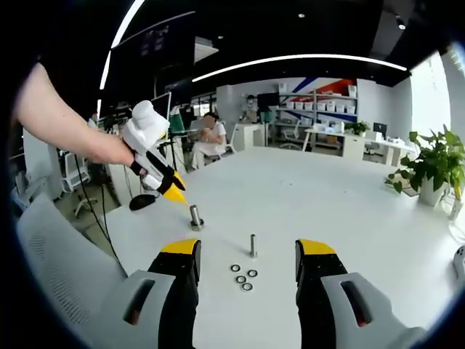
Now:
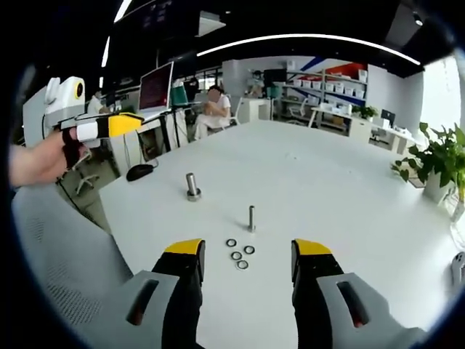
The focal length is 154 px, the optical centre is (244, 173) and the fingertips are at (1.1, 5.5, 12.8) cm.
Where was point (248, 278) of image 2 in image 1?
[252, 299]
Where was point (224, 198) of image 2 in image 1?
[226, 227]
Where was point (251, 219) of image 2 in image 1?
[253, 246]
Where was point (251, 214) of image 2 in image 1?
[253, 241]
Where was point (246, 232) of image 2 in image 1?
[249, 257]
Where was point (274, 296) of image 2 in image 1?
[278, 312]
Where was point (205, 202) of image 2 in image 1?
[209, 231]
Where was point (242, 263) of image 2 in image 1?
[247, 285]
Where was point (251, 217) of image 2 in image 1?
[253, 244]
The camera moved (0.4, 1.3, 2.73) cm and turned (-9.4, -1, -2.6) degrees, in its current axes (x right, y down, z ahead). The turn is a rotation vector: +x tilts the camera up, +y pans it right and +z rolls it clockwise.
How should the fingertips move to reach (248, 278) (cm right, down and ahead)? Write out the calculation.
Same point in image 1: (252, 299)
Lens distortion: too large to triangulate
Depth: about 19.6 cm
Right of the camera: about 0.6 cm
Down from the camera: about 16.1 cm
From the fingertips = (right, down, depth) - fingertips = (0.6, 16.1, 19.6) - (1.1, 5.5, 12.8) = (-0.5, 10.6, 6.8) cm
Between the fingers? no
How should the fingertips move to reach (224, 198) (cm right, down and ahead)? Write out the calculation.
Same point in image 1: (226, 227)
Lens distortion: small
With the camera's turn undone = (226, 227) rotated by (9.4, 1, 2.6) degrees = (228, 199)
Disparity in x = 228 - 224 = 4 px, too small to triangulate
Depth: about 36.7 cm
Right of the camera: about -4.7 cm
Down from the camera: about 6.2 cm
From the fingertips = (right, down, depth) - fingertips = (-4.7, 6.2, 36.7) - (1.1, 5.5, 12.8) = (-5.8, 0.7, 23.9) cm
Between the fingers? no
